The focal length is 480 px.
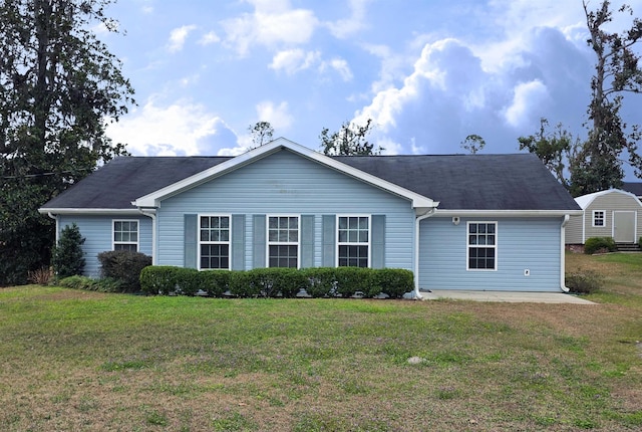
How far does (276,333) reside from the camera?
8.08 metres

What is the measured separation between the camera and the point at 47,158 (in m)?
19.0

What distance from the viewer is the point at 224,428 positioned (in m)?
4.47

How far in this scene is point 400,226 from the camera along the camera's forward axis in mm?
13133

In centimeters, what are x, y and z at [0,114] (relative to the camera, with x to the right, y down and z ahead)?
(-1216, -386, 1841)

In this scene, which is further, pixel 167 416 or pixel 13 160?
pixel 13 160

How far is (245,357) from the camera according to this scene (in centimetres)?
675

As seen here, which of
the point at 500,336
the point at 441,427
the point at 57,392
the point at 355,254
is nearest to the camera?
the point at 441,427

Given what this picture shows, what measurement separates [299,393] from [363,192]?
332 inches

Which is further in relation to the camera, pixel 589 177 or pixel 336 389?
pixel 589 177

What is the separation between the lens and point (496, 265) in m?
14.7

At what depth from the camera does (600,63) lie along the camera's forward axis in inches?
1524

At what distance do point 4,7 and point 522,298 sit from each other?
2116cm

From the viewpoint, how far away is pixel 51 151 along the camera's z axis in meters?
19.5

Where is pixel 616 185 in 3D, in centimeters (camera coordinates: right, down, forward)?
(2258, -234, 3706)

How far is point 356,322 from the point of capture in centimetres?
895

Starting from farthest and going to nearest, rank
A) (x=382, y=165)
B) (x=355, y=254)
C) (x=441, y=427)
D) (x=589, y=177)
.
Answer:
(x=589, y=177), (x=382, y=165), (x=355, y=254), (x=441, y=427)

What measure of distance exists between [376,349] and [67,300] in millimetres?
8096

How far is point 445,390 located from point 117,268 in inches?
423

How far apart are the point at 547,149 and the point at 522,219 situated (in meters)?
32.0

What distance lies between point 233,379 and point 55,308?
649 centimetres

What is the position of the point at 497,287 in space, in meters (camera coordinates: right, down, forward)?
(5.31, 2.17, 14.64)

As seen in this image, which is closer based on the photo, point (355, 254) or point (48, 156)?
point (355, 254)
